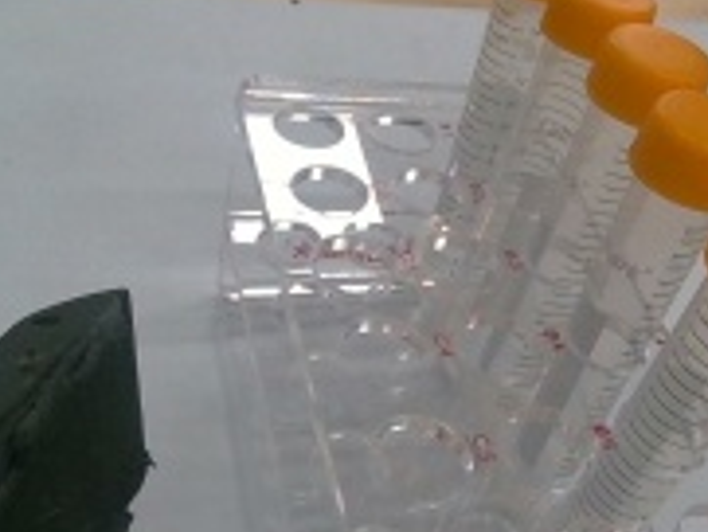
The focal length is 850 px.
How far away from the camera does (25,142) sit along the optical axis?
300 mm

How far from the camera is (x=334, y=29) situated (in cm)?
40.1

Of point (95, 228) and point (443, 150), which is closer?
point (443, 150)

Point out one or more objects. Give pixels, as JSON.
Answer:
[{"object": "clear acrylic rack", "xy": [338, 209]}]

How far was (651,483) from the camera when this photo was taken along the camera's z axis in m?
0.147

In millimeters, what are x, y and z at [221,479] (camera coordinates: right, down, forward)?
(-34, 54, 214)

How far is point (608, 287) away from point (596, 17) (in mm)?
53

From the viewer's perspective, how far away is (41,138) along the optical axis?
0.302 metres

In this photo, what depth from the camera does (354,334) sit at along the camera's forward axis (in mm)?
160

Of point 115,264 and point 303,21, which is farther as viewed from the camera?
point 303,21

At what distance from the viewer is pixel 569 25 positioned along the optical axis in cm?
16.9

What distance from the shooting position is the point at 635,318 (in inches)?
6.15

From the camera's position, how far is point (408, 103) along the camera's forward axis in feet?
0.725

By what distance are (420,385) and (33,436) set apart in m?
0.092

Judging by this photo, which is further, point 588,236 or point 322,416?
point 588,236

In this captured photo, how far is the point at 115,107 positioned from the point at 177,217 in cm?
6.6

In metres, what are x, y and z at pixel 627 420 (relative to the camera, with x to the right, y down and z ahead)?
(0.049, 0.028, 0.150)

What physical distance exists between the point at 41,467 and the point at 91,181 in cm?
23.2
